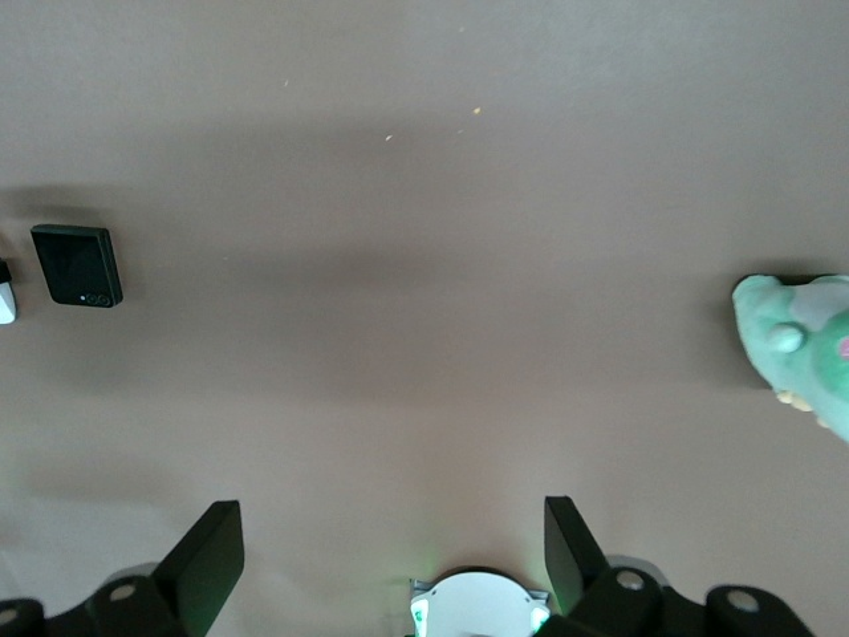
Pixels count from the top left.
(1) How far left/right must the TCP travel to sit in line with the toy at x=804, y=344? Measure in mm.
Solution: right by 308 millimetres
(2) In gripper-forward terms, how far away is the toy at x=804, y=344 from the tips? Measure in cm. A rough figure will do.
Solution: about 23 centimetres
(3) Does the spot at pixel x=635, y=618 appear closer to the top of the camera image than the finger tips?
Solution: no
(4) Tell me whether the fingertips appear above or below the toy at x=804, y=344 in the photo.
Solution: below
